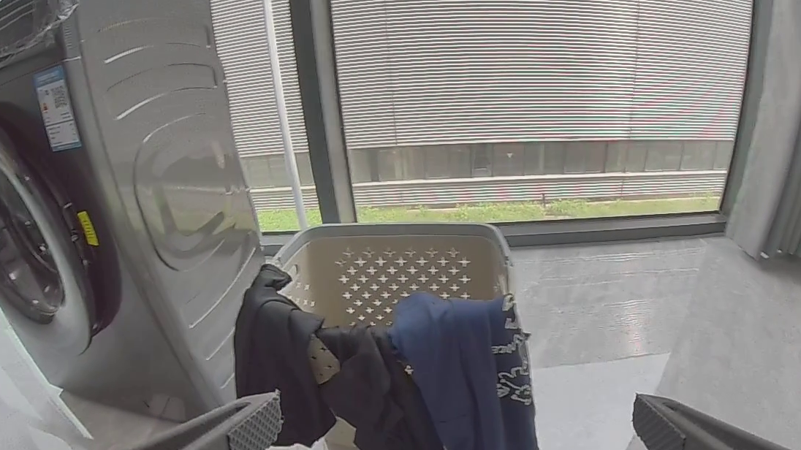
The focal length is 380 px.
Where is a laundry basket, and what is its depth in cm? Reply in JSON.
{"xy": [394, 268], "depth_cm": 72.8}
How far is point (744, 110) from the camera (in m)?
1.167
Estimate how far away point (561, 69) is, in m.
1.129
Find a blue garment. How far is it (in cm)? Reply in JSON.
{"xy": [468, 379], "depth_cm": 45.4}
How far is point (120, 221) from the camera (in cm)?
44.2
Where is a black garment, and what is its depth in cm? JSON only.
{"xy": [292, 349], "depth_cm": 46.4}
